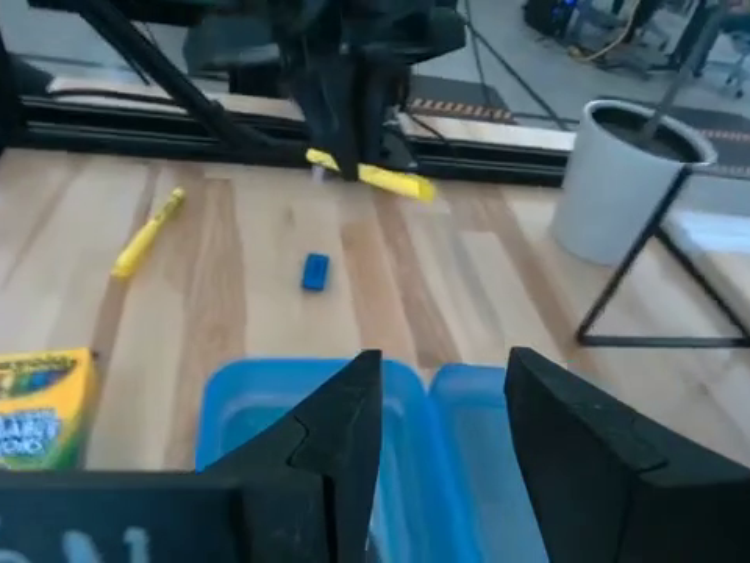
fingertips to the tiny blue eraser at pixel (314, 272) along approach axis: 12.9 in
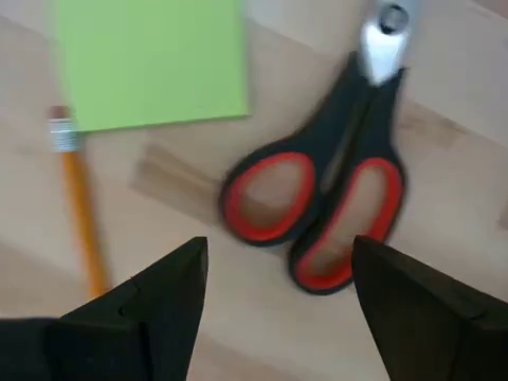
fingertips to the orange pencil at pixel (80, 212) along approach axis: 1.9 in
